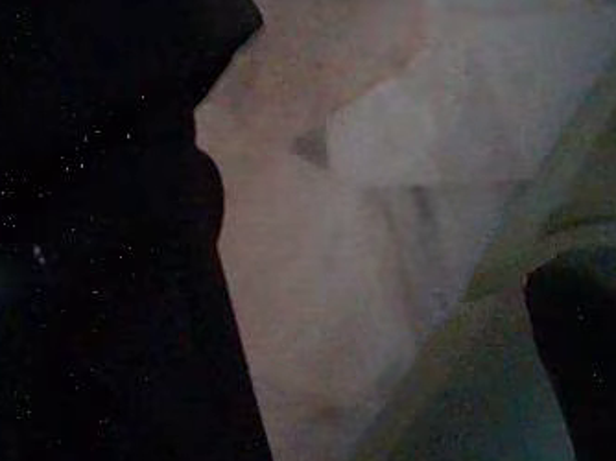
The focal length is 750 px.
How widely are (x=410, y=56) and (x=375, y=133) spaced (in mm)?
116

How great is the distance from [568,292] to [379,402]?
750mm

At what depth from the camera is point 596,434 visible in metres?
0.087

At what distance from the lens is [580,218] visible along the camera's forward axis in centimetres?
58.7

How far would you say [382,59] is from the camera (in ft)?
2.995

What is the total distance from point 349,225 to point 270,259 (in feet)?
0.332

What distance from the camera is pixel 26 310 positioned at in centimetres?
8.4

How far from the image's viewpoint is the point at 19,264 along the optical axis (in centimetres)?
8.8

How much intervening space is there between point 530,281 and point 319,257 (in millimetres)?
728

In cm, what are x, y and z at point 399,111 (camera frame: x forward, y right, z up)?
(90.3, 10.7, 14.1)

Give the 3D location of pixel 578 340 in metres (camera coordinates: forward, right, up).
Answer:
(0.092, 0.032, -0.013)

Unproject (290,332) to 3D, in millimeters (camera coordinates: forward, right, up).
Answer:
(809, -21, -111)

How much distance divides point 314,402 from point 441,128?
0.362 meters

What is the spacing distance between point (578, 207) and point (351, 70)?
379mm

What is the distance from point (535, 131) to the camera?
3.130 feet

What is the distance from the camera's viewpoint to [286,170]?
844mm

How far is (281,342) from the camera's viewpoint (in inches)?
31.69

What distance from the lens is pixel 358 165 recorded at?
0.872 m
